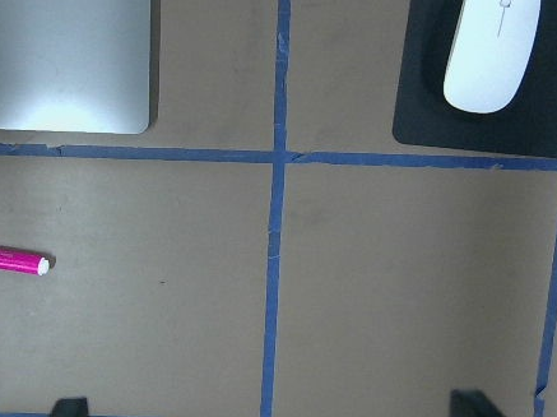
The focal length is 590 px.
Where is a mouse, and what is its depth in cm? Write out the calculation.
Position in the image: (495, 36)
Opposite edges: (455, 29), (532, 48)
Apparent span = sqrt((532 - 455)^2 + (48 - 29)^2) = 79 px
Real span: about 6.0 cm
Distance from the camera = focal length * real span / apparent span = 590 * 6.0 / 79 = 44.8 cm
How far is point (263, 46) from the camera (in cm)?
46.8
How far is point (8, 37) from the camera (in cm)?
46.1
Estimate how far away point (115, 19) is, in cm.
45.8
